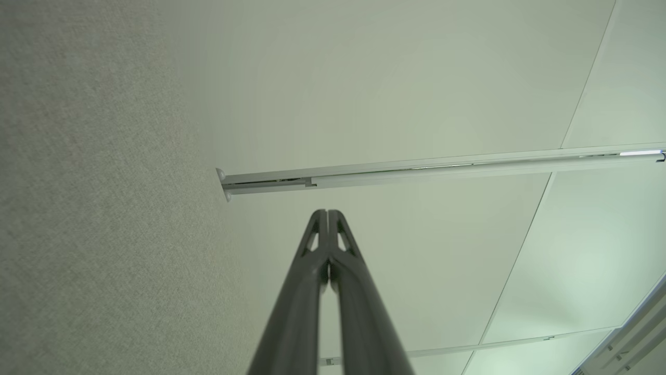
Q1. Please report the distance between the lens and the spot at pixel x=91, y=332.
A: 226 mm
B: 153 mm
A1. B

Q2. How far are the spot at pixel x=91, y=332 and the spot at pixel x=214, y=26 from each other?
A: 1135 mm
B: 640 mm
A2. B

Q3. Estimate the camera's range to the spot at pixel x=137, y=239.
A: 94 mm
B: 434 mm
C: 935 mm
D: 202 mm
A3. D

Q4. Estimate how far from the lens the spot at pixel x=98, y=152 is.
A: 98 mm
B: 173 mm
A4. B

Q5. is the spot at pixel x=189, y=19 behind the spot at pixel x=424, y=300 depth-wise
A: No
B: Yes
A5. A

